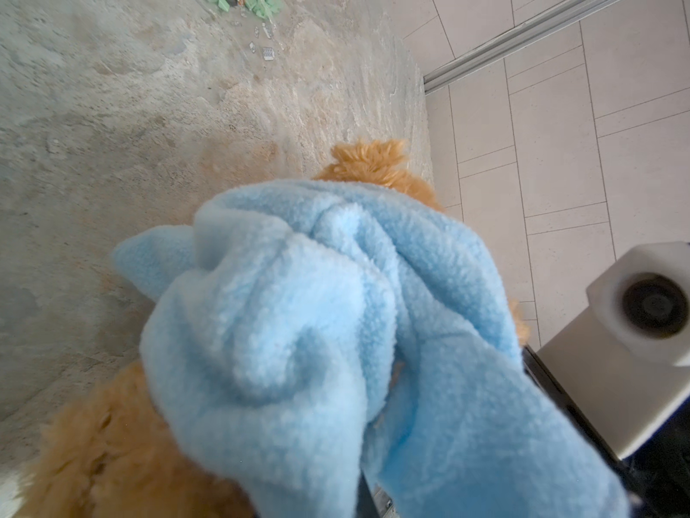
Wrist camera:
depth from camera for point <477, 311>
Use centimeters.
8.6 cm.
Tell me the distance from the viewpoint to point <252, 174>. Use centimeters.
24.3 cm.
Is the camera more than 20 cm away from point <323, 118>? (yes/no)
Yes.
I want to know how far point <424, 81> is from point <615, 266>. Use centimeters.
82.9 cm.
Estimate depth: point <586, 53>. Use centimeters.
67.8 cm.
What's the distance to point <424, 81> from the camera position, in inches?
32.4 in.
